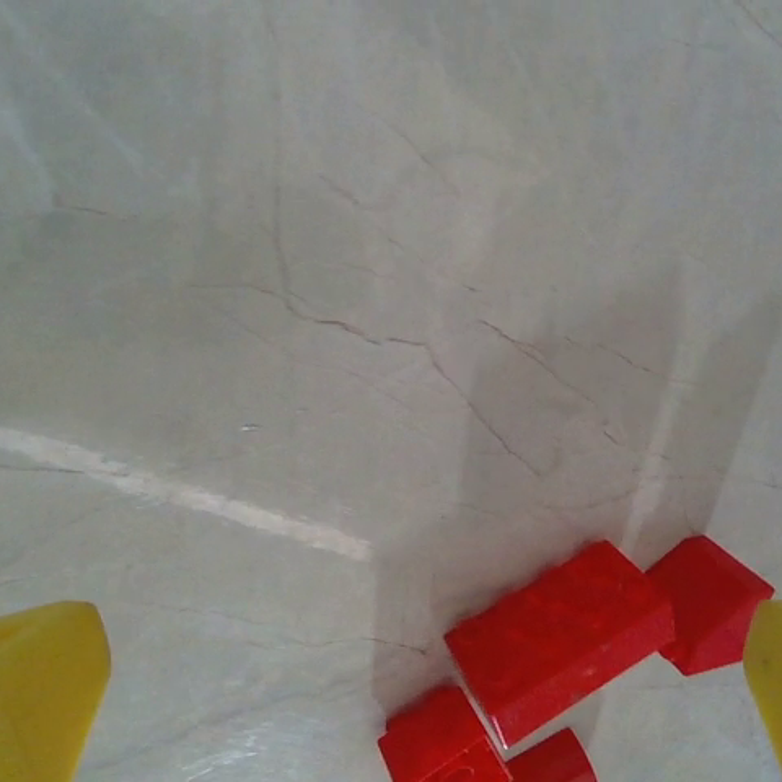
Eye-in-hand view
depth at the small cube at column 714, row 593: 8.5 inches
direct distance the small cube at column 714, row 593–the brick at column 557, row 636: 2.6 inches
